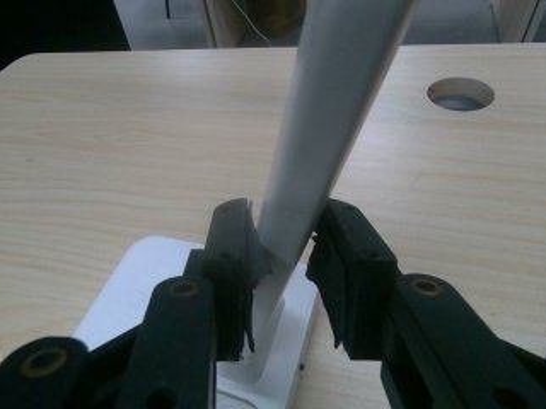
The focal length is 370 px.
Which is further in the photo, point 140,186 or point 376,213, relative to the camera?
point 140,186

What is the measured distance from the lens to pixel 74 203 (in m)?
0.279

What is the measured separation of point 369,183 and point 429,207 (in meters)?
0.041

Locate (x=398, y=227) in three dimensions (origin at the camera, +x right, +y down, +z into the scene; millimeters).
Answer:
(77, 14, 232)

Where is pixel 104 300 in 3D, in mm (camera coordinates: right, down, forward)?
(-96, 55, 205)

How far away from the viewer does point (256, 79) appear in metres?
0.368

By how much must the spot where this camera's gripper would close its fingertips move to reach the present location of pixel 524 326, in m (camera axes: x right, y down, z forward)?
(0.120, 0.051, 0.074)

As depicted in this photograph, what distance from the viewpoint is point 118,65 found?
430 millimetres

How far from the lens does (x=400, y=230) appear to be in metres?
0.230

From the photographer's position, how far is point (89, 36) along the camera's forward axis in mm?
1211

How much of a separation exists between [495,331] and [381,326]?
0.143 metres

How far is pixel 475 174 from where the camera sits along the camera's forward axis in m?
0.254

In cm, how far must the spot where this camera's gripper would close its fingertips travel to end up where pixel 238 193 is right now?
15.6

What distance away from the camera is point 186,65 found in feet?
1.337

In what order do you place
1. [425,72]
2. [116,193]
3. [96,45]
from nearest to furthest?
1. [116,193]
2. [425,72]
3. [96,45]

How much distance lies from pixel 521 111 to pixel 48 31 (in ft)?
4.128

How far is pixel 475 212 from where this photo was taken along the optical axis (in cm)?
23.4

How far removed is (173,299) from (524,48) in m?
0.407

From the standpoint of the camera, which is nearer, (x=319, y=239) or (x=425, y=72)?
(x=319, y=239)

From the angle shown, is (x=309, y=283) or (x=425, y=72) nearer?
(x=309, y=283)

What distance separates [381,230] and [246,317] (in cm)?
17.0

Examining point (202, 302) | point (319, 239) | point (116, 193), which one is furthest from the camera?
point (116, 193)

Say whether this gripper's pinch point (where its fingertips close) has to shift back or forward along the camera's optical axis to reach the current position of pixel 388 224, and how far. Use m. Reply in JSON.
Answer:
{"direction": "forward", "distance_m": 0.122}

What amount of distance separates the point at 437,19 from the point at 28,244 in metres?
1.961

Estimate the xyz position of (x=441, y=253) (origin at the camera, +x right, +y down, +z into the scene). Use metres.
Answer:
(0.096, 0.028, 0.218)

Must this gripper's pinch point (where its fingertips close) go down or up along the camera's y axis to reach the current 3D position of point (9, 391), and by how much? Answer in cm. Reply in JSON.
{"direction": "down", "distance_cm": 1.7}

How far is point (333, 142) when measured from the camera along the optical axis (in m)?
0.067
